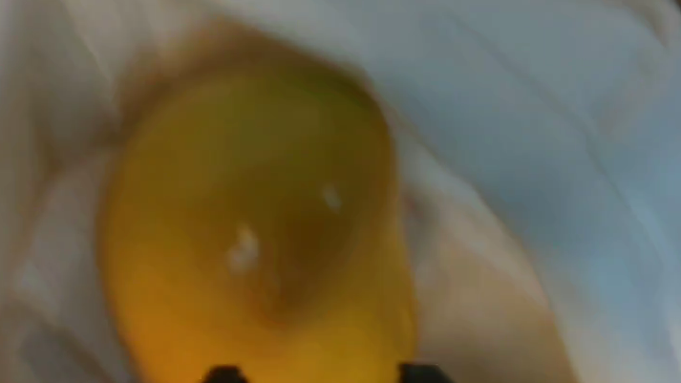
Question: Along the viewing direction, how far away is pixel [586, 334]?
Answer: The camera sees pixel [586, 334] at a depth of 165 mm.

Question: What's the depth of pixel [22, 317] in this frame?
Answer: The z-distance from the camera to pixel [22, 317] is 219 mm.

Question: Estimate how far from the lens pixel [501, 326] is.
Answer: The distance between the lens and pixel [501, 326] is 229 mm.

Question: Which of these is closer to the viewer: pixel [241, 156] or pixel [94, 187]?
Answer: For pixel [241, 156] versus pixel [94, 187], closer to the camera is pixel [241, 156].

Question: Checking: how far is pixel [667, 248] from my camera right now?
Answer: The estimated depth of pixel [667, 248] from the camera is 156 mm.

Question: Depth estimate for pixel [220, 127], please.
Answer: Looking through the camera, pixel [220, 127] is about 164 mm away.

